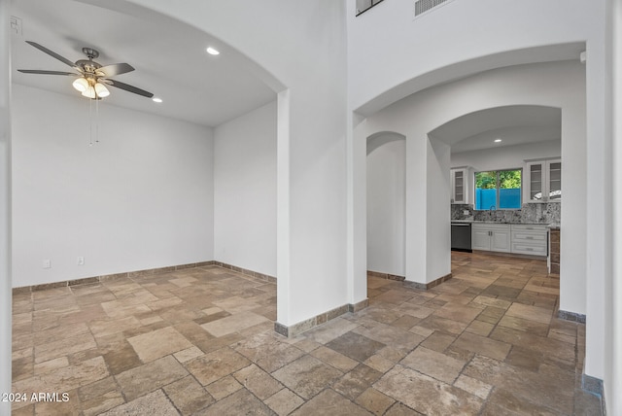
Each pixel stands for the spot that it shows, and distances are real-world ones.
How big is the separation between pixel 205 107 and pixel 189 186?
1738 millimetres

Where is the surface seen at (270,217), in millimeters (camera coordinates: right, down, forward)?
(-712, 163, 4902)

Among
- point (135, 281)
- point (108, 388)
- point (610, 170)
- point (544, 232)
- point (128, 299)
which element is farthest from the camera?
point (544, 232)

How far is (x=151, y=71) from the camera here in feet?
12.1

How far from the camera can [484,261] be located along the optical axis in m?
6.54

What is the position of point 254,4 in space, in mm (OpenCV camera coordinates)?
(-506, -1810, 2471)

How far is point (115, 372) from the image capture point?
7.05 feet

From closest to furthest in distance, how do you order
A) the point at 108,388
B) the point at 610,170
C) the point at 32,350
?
the point at 610,170
the point at 108,388
the point at 32,350

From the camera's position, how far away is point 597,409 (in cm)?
174

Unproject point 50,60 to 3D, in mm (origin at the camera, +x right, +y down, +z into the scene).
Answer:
(-3188, -1799, 3395)

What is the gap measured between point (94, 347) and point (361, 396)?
7.92 feet

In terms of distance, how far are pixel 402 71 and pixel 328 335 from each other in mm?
2833

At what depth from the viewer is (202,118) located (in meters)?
5.63

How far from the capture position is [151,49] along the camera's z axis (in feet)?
10.4

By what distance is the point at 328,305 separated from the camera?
123 inches

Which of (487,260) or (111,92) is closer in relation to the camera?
(111,92)

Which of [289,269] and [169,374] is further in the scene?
[289,269]

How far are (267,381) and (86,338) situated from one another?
2.01m

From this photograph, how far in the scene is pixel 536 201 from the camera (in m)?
7.21

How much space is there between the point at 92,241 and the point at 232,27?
14.5 ft

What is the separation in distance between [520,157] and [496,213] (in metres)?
1.66

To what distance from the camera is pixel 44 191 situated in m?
4.30

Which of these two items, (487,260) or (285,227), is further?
(487,260)
